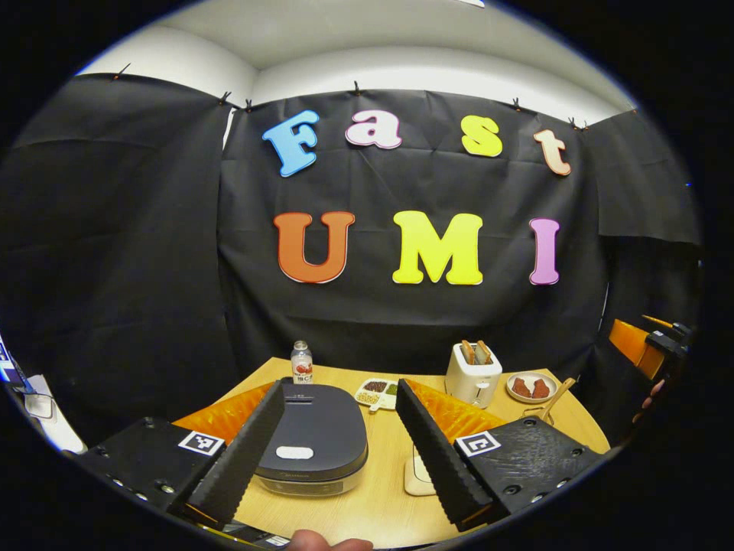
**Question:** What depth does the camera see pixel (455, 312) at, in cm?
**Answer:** 85.4 cm

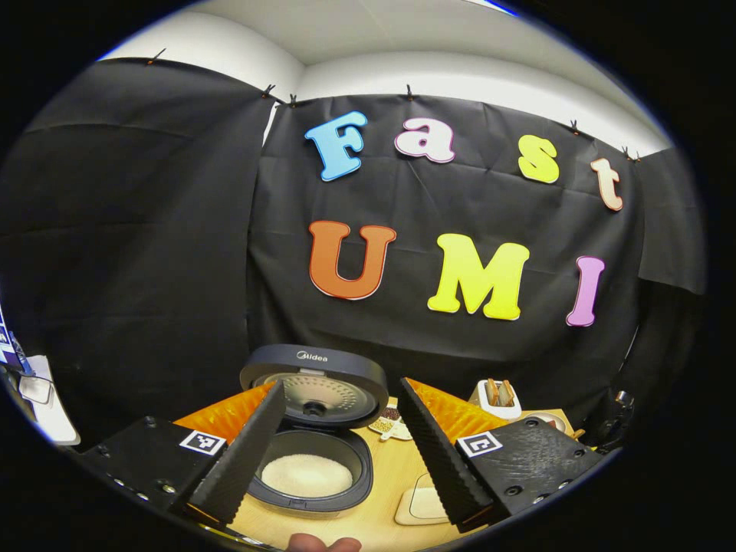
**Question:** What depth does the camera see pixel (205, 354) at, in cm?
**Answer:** 74.5 cm

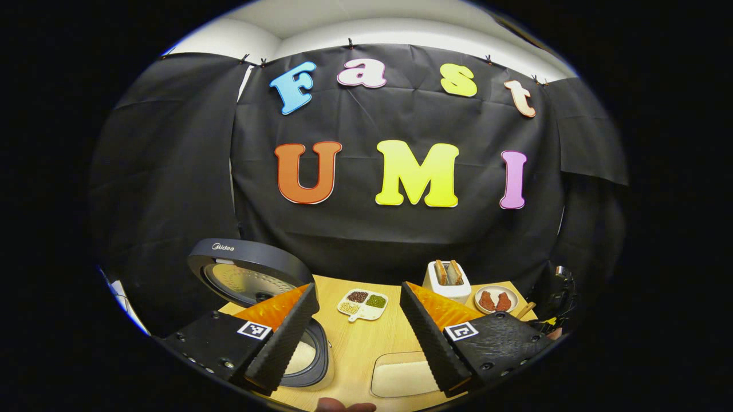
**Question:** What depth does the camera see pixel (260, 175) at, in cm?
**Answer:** 73.6 cm

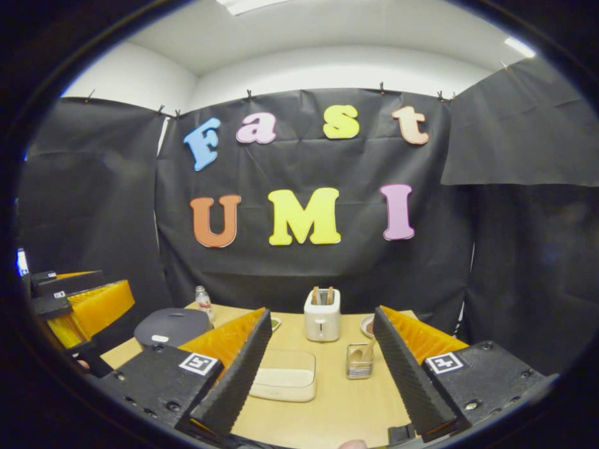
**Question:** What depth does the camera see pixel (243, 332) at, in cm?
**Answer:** 10.7 cm

